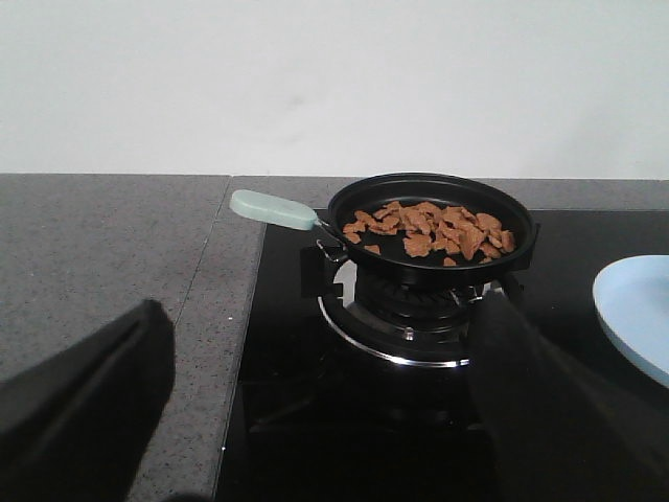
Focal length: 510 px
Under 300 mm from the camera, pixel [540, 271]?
no

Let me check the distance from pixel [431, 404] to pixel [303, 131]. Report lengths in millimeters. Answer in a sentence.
The distance from pixel [431, 404] to pixel [303, 131] is 413 mm.

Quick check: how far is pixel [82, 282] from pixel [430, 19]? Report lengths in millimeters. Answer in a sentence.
The straight-line distance between pixel [82, 282] and pixel [430, 19] is 470 mm.

